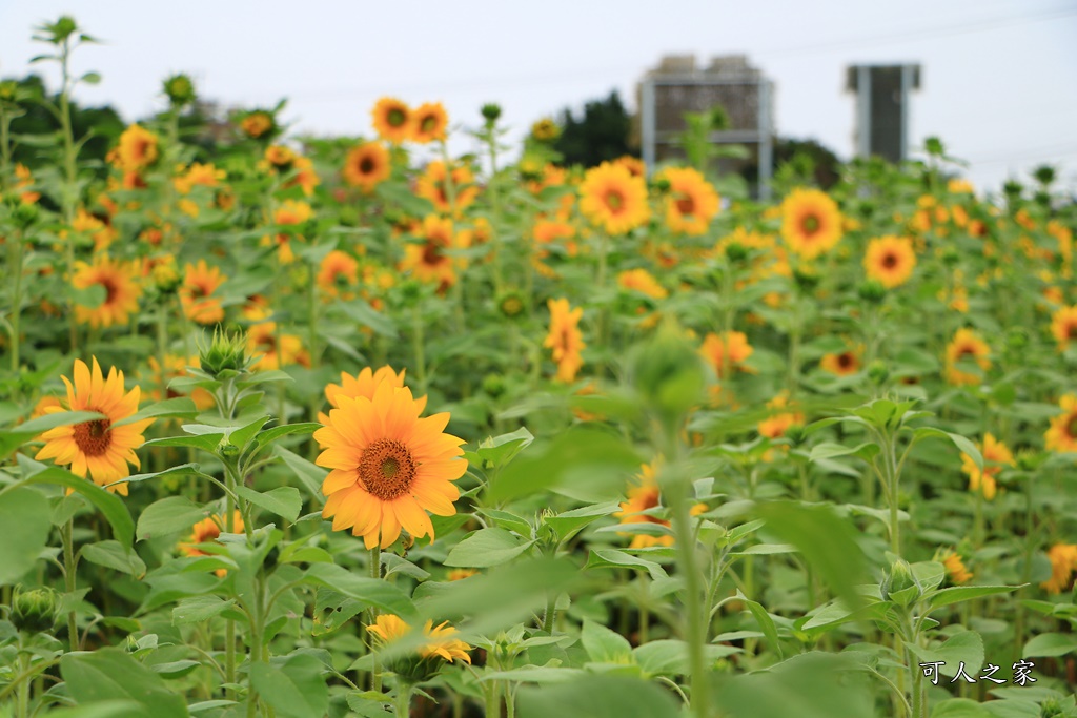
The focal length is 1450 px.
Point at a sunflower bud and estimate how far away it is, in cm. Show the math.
Pixel: (669, 373)
Edge pixels: (664, 324), (675, 418)
Size in the image = √((675 - 664)² + (418 - 324)²) = 95 px
Actual size ≈ 5.5 cm
Distance from the camera = focal length · actual size / size in the image = 1450 · 5.5 / 95 = 83.9 cm
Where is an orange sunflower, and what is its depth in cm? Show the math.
Pixel: (388, 465)
Edge pixels: (374, 388), (413, 536)
Size in the image = √((413 - 374)² + (536 - 388)²) = 153 px
Actual size ≈ 12.7 cm
Distance from the camera = focal length · actual size / size in the image = 1450 · 12.7 / 153 = 120.4 cm
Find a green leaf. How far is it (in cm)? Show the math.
Pixel: (820, 544)
Edge pixels: (771, 501), (862, 600)
Size in the image = √((862 - 771)² + (600 - 501)²) = 134 px
Actual size ≈ 7.6 cm
Distance from the camera = focal length · actual size / size in the image = 1450 · 7.6 / 134 = 82.2 cm
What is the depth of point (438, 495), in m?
1.21
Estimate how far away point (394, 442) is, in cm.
120.8
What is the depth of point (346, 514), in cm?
118.7
